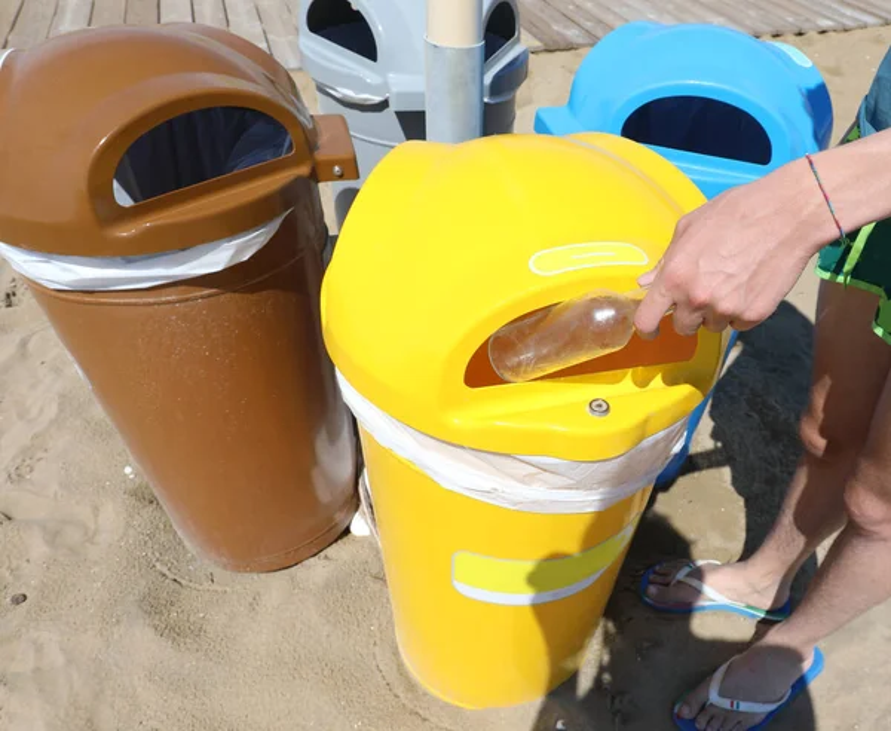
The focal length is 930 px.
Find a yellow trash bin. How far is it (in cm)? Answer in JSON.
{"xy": [487, 442], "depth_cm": 110.6}
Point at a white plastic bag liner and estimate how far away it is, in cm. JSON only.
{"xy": [521, 471], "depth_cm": 113.9}
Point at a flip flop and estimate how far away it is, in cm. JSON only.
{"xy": [709, 595], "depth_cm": 176.6}
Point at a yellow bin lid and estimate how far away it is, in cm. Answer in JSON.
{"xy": [504, 271], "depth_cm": 110.9}
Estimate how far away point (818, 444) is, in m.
1.512
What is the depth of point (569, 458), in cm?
111.1
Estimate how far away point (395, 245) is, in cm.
117.6
